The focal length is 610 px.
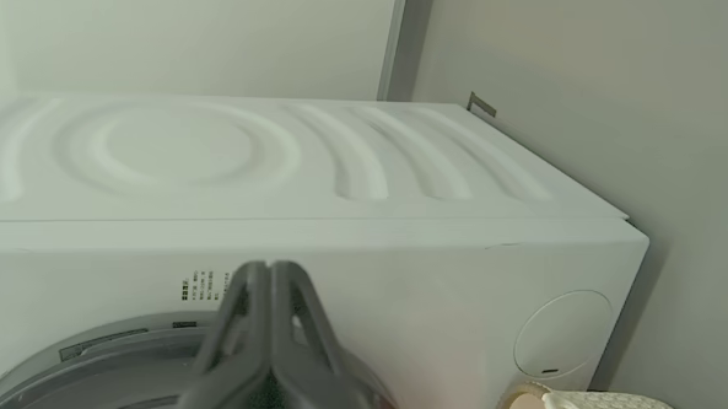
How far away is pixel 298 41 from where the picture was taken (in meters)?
1.075

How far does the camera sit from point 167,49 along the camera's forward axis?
1.002m

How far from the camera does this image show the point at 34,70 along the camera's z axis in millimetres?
932

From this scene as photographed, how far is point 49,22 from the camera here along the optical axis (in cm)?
91.9

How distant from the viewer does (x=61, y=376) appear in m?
0.398

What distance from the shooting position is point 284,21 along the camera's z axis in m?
1.055

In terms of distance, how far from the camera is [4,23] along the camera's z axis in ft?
2.892
